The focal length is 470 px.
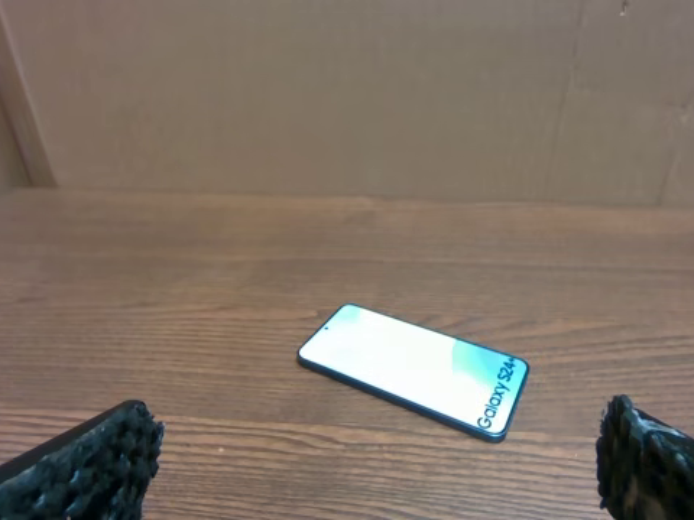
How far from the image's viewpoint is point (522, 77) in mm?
531

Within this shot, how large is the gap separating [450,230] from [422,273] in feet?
0.335

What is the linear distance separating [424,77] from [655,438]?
1.755 feet

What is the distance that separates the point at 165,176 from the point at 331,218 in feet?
0.830

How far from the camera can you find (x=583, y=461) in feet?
0.885

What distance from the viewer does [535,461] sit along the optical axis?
0.273 meters

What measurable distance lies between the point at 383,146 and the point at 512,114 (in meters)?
0.161

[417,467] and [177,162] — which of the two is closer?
[417,467]

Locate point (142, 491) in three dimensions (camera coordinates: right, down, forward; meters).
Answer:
(-0.041, 0.046, 0.097)

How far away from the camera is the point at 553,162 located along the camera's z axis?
57.2cm

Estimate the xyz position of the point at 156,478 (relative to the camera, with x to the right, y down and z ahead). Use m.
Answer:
(-0.110, 0.128, 0.281)

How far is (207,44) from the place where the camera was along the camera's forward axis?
569mm

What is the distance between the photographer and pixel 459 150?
582 mm

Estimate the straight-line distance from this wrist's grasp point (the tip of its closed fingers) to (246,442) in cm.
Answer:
23.0

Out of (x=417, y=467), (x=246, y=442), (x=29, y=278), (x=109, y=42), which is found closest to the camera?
(x=417, y=467)

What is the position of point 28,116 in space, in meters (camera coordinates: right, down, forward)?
(-0.419, -0.190, 0.650)

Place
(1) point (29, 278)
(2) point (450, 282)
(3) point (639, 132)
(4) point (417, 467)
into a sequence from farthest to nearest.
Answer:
(3) point (639, 132)
(1) point (29, 278)
(2) point (450, 282)
(4) point (417, 467)

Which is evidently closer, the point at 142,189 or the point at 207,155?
the point at 207,155

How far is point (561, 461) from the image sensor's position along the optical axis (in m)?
0.271

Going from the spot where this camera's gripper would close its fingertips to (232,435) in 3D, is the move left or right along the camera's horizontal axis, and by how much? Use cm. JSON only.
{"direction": "left", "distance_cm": 7.9}

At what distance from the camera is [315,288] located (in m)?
0.448

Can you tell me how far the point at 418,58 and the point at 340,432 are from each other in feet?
1.401

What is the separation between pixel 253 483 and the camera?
275 millimetres

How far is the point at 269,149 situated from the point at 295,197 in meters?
0.070

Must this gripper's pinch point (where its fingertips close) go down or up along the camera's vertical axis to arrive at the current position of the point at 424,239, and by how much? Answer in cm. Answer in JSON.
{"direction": "up", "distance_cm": 5.7}

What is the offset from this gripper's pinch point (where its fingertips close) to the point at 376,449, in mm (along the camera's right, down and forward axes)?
(12, 83, 193)

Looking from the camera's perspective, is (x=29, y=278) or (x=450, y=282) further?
(x=29, y=278)
